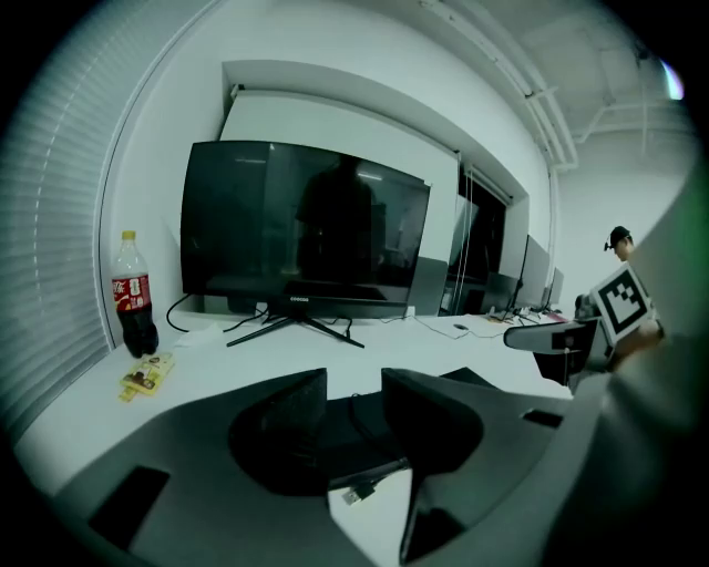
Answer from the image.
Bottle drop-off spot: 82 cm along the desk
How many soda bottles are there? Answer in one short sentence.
There is one soda bottle.
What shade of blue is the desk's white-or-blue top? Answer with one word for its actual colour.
White
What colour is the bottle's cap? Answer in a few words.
It is yellow.
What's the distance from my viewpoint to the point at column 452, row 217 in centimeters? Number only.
87.7
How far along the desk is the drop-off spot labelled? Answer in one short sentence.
The drop-off spot is labelled 82 cm along the desk.
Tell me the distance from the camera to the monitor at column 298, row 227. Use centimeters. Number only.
35.3
